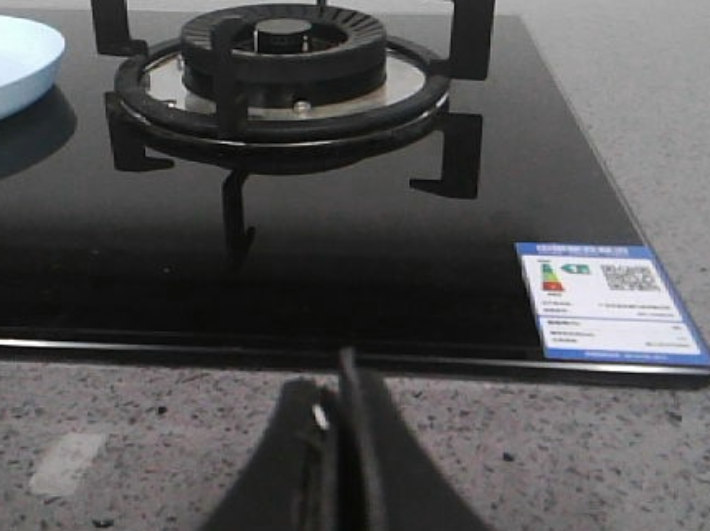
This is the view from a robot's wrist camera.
> is the label seen at (606, 300) on the gripper's right side
Answer yes or no.
Yes
> How far ahead of your fingertips is the label seen at (606, 300), counting only the way the gripper faces in inches? Use a full sentence.
The label seen at (606, 300) lies ahead of the gripper tips, along the gripper axis, by 5.3 in.
